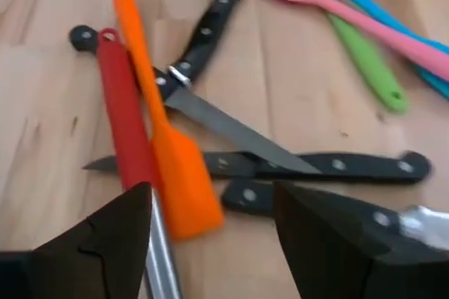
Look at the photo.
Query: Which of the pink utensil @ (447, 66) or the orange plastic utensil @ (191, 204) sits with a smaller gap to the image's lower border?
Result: The orange plastic utensil
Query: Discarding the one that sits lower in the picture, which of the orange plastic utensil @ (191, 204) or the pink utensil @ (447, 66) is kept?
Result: The pink utensil
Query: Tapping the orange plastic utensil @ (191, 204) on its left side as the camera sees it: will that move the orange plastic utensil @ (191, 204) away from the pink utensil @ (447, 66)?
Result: No
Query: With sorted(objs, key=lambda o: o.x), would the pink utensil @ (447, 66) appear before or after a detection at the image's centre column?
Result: After
